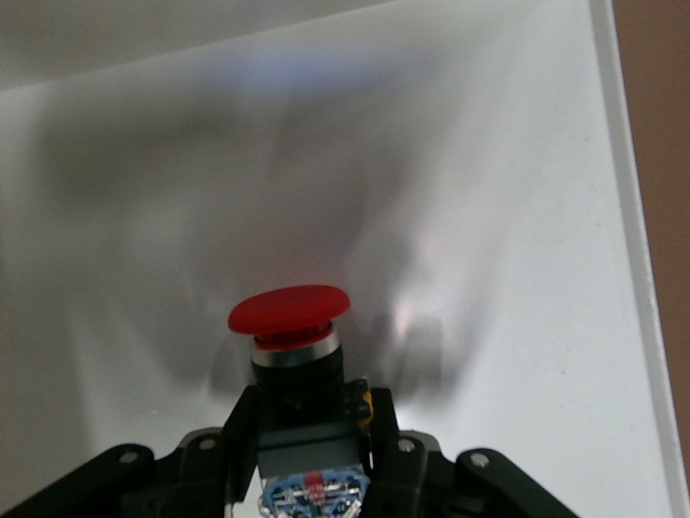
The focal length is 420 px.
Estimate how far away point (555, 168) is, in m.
0.150
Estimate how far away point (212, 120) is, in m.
0.152
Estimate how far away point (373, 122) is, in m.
0.150
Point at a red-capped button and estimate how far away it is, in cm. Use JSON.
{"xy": [276, 315], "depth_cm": 12.9}
